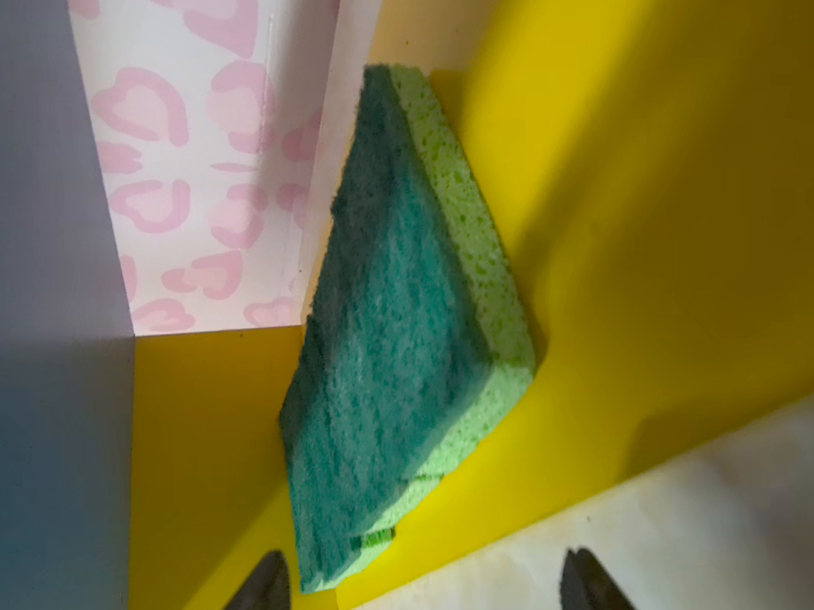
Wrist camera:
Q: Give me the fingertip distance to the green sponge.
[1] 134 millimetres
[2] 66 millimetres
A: [2] 66 millimetres
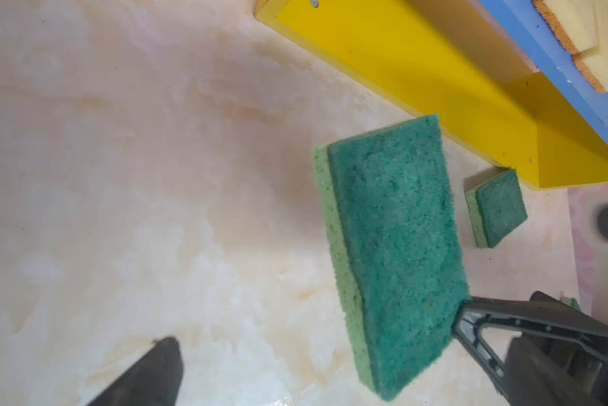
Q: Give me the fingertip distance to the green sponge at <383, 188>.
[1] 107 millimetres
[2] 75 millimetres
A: [2] 75 millimetres
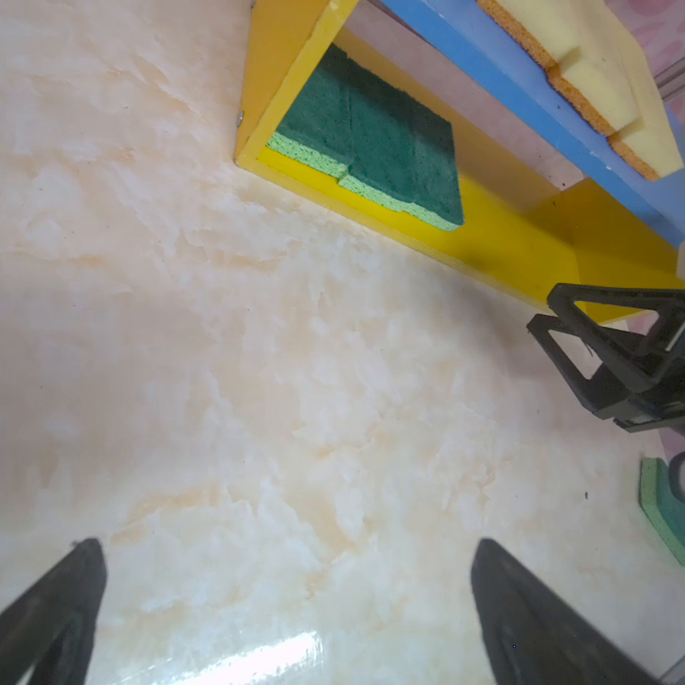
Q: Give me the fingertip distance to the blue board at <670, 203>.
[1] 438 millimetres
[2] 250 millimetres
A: [1] 438 millimetres
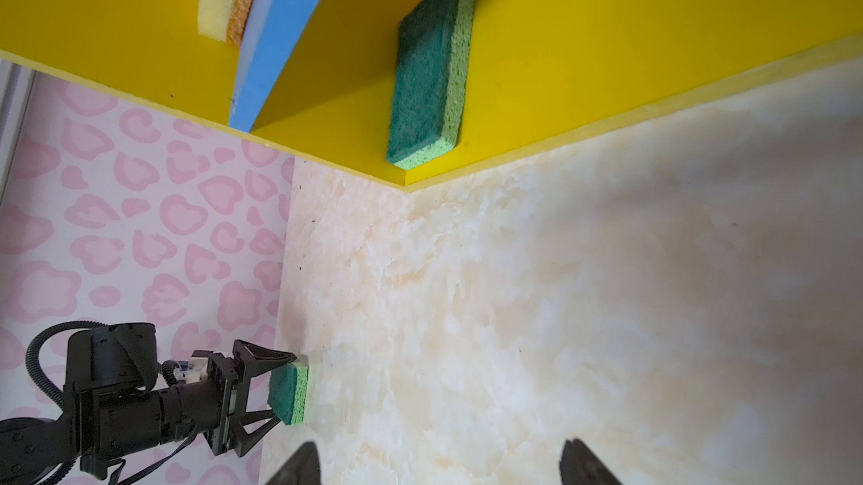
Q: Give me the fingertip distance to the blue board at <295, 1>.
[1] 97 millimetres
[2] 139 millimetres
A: [2] 139 millimetres
